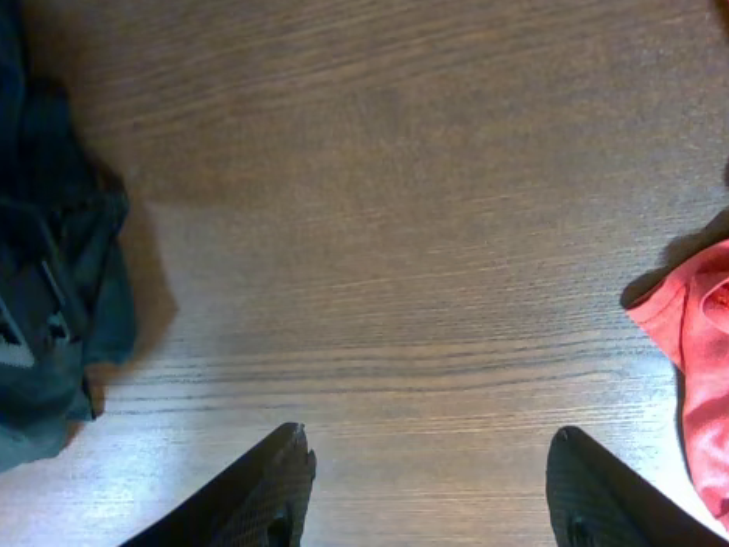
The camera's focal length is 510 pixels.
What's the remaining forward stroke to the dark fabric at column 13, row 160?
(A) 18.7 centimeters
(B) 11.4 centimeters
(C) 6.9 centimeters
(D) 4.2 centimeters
(A) 18.7 centimeters
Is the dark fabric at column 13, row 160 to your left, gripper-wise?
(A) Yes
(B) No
(A) Yes
